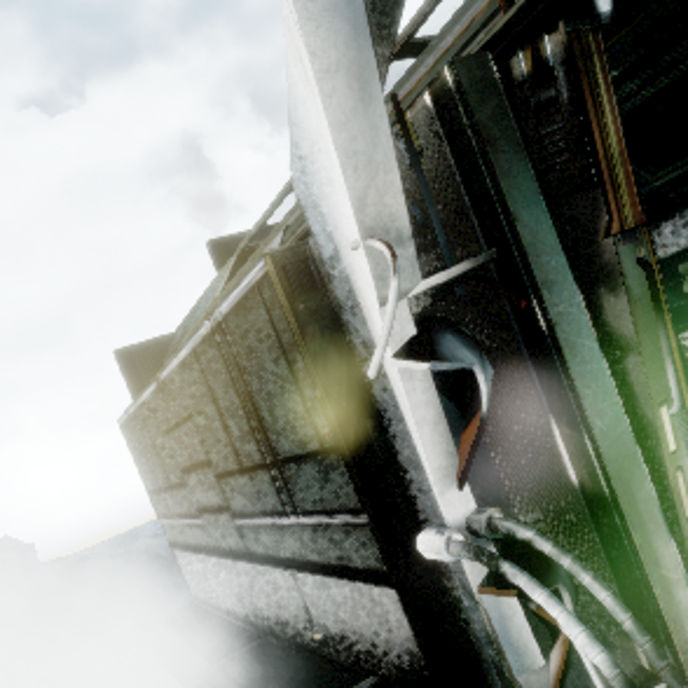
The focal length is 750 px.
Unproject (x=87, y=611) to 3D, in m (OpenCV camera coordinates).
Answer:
(-4.19, 4.46, 12.47)

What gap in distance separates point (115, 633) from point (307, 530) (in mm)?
8210

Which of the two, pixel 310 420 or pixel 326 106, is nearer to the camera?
pixel 326 106

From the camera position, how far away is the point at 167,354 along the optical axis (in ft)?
33.2

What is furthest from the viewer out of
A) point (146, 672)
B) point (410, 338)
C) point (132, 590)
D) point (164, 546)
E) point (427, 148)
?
point (164, 546)

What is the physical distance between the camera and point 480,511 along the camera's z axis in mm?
2219

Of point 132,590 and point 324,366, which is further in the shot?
point 132,590

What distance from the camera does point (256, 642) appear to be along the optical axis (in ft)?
23.0

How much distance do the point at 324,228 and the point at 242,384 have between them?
2587 mm

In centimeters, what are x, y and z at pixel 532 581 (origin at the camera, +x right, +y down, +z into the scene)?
(48, 61, 183)

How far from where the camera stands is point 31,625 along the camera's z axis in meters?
11.9

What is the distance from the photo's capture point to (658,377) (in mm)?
2330

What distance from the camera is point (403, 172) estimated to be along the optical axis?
9.37 feet

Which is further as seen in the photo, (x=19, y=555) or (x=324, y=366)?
(x=19, y=555)

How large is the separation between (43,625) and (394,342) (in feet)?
39.2

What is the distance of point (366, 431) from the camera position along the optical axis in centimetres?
394

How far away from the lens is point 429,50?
334 centimetres

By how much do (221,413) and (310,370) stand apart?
1.95 metres

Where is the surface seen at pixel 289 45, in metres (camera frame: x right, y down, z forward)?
(-0.12, -0.70, 1.87)

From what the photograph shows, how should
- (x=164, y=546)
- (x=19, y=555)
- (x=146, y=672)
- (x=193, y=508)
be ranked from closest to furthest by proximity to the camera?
1. (x=193, y=508)
2. (x=146, y=672)
3. (x=164, y=546)
4. (x=19, y=555)

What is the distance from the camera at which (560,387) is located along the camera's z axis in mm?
2363

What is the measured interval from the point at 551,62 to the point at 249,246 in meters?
5.67

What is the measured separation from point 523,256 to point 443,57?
1095 mm
